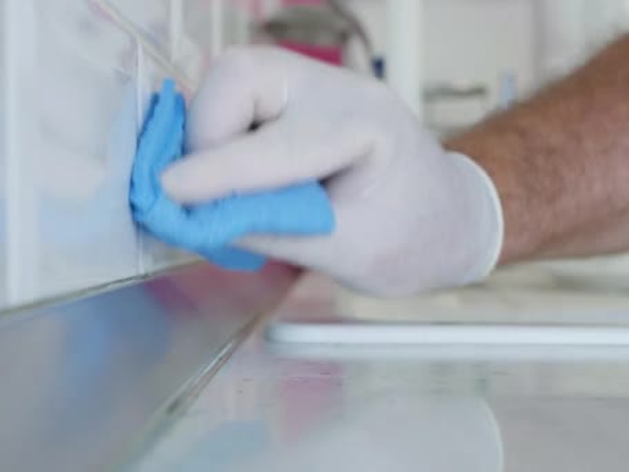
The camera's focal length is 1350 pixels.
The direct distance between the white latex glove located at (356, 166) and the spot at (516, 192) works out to 15.0 cm.
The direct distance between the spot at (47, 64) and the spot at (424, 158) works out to 21.0 cm.
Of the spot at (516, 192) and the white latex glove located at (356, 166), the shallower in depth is the white latex glove located at (356, 166).
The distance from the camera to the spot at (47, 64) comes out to 50.3 cm.
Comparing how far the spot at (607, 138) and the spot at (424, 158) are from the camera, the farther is the spot at (607, 138).
